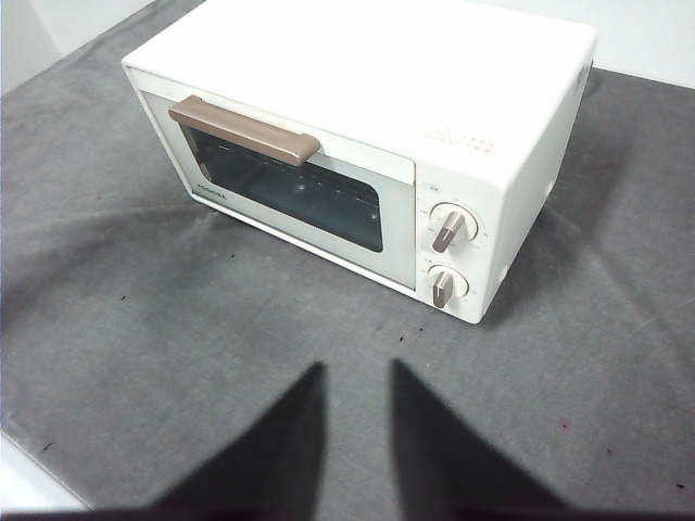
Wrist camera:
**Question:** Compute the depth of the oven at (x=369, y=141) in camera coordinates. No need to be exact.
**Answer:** It's 0.35 m away.

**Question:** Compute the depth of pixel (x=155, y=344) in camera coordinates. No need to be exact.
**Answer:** It's 0.49 m away.

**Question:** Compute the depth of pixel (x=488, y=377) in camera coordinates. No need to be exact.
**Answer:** It's 0.44 m away.

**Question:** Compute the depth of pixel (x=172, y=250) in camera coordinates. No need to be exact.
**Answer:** It's 0.57 m away.

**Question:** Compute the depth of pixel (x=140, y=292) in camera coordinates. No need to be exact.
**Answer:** It's 0.53 m away.

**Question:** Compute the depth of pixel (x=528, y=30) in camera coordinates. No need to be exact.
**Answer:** It's 0.41 m away.

